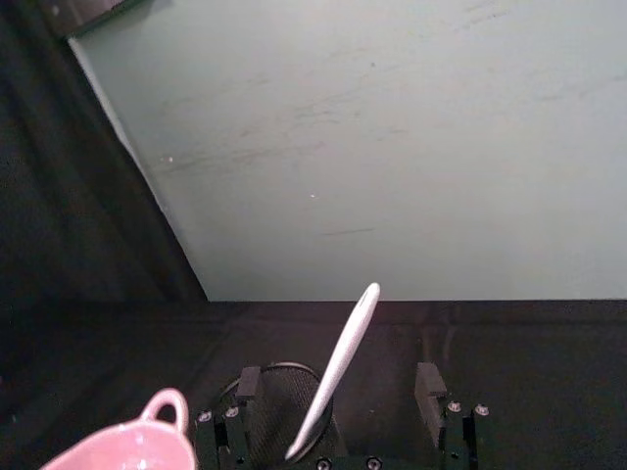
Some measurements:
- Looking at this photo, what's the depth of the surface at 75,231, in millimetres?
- 876 millimetres
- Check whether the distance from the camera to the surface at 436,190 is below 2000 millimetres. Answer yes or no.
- Yes
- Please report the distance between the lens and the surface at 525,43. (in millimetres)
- 545 millimetres
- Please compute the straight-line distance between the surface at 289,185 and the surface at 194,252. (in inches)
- 14.5 inches
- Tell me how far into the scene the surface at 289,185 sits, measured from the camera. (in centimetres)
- 80.5 centimetres
